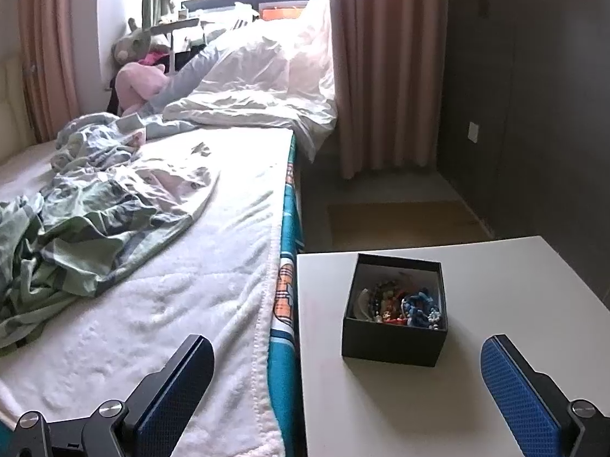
the black box @ column 365, row 338 width: 0.107 m
the black box @ column 365, row 338 to the white duvet @ column 211, row 284 dist: 0.235 m
